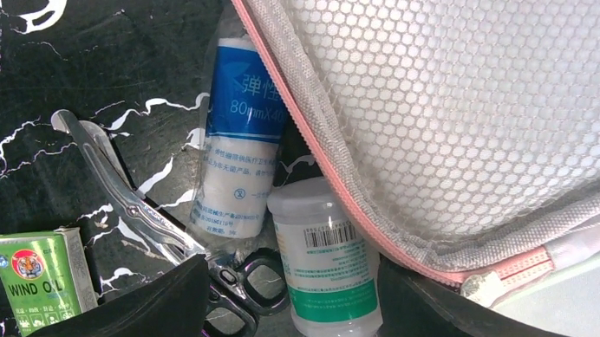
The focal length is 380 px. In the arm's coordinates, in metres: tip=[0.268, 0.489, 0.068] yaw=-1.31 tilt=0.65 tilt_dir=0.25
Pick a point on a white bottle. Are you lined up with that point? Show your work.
White bottle: pixel (329, 277)
Going straight down, the gripper lands at: (277, 250)
Offset right in the image ≈ 0.021 m
Offset up in the image ≈ -0.009 m
Image right, in the arm's axes = (cos(yaw), sin(yaw)) = (cos(-1.31), sin(-1.31)) = (0.258, -0.966)
Image up, in the arm's axes = (-sin(yaw), cos(yaw)) = (0.966, 0.258)
Move = offset right × image right + offset up × image up = 0.021 × (0.258, -0.966) + (-0.009) × (0.966, 0.258) = (-0.003, -0.023) m
New position = tip + move = (0.268, 0.489) + (-0.003, -0.023) = (0.265, 0.466) m
Length of the move = √((-0.003)² + (-0.023)²) = 0.023 m
Lined up (within 0.02 m)? 0.023 ≥ 0.02, so no
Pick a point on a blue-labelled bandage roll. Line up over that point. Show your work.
Blue-labelled bandage roll: pixel (241, 147)
Going straight down, the gripper lands at: (277, 250)
Offset right in the image ≈ -0.014 m
Offset up in the image ≈ 0.042 m
Image right, in the arm's axes = (cos(yaw), sin(yaw)) = (cos(-1.31), sin(-1.31)) = (0.258, -0.966)
Image up, in the arm's axes = (-sin(yaw), cos(yaw)) = (0.966, 0.258)
Move = offset right × image right + offset up × image up = -0.014 × (0.258, -0.966) + 0.042 × (0.966, 0.258) = (0.037, 0.024) m
New position = tip + move = (0.268, 0.489) + (0.037, 0.024) = (0.305, 0.513) m
Length of the move = √(0.037² + 0.024²) = 0.044 m
Lined up before the move (within 0.02 m)? 0.044 ≥ 0.02, so no
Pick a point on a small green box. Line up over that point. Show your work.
Small green box: pixel (42, 277)
Going straight down, the gripper lands at: (277, 250)
Offset right in the image ≈ -0.112 m
Offset up in the image ≈ -0.019 m
Image right, in the arm's axes = (cos(yaw), sin(yaw)) = (cos(-1.31), sin(-1.31)) = (0.258, -0.966)
Image up, in the arm's axes = (-sin(yaw), cos(yaw)) = (0.966, 0.258)
Move = offset right × image right + offset up × image up = -0.112 × (0.258, -0.966) + (-0.019) × (0.966, 0.258) = (-0.047, 0.103) m
New position = tip + move = (0.268, 0.489) + (-0.047, 0.103) = (0.221, 0.592) m
Length of the move = √((-0.047)² + 0.103²) = 0.113 m
Lined up before the move (within 0.02 m)? 0.113 ≥ 0.02, so no
